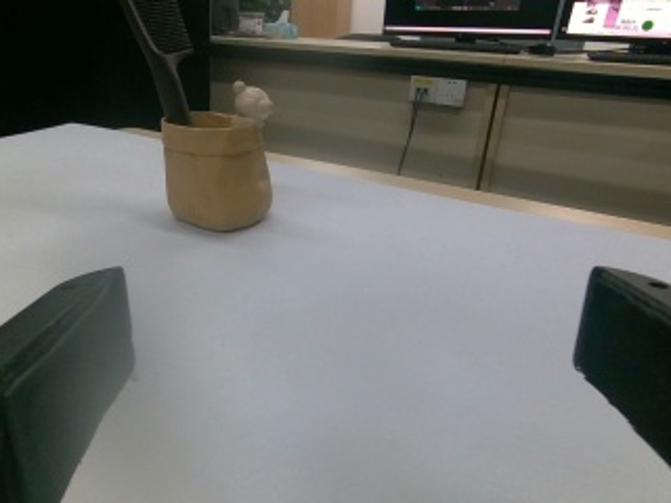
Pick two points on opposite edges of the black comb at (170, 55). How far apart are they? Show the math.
True span ≈ 3.2 cm
Edge pixels: (149, 64), (191, 48)
Apparent span = √((191 − 149)² + (64 − 48)²) = 45 px
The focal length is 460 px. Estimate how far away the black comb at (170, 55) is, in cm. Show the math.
Depth = focal length × true span / apparent span = 460 × 3.2 / 45 = 32.7 cm
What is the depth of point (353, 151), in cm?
160.7
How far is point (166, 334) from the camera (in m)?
0.238
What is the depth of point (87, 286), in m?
0.073
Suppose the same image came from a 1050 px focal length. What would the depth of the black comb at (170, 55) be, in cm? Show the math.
Depth = focal length × true span / apparent span = 1050 × 3.2 / 45 = 74.7 cm
